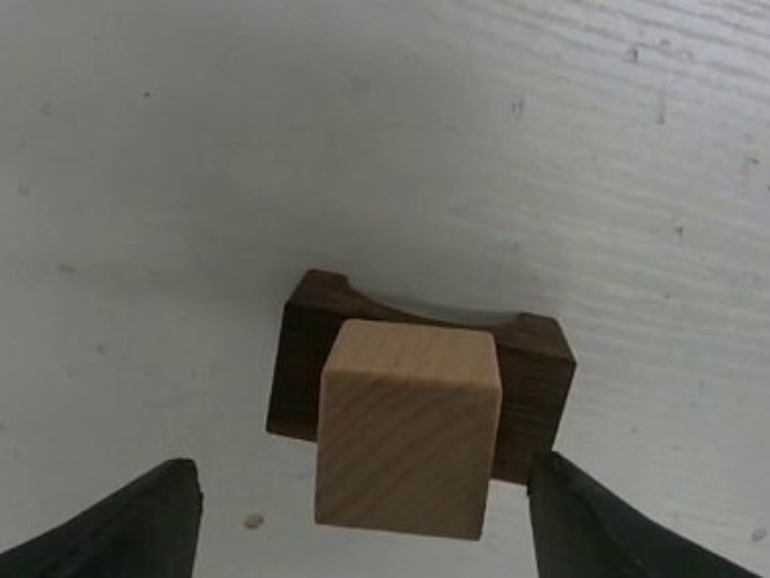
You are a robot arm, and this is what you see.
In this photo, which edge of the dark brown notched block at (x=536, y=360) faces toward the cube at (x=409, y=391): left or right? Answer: Left
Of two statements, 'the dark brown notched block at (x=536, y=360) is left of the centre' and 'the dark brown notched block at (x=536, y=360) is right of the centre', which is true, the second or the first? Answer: The second
